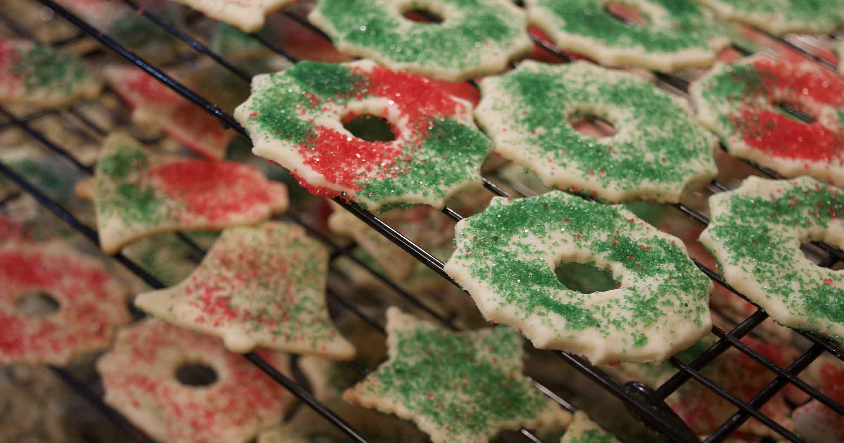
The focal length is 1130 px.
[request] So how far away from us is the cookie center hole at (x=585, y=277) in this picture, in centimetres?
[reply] Roughly 32.1 centimetres.
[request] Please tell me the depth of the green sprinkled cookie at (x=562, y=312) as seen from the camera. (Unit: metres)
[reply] Roughly 0.242 metres.
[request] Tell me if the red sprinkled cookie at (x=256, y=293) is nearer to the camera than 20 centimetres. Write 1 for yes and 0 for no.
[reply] 0
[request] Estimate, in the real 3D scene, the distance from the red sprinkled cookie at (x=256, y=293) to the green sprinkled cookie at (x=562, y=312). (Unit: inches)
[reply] Roughly 3.8 inches.
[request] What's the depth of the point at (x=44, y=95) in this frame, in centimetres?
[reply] Roughly 33.9 centimetres.
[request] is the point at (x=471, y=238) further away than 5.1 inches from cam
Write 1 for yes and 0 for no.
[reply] 1
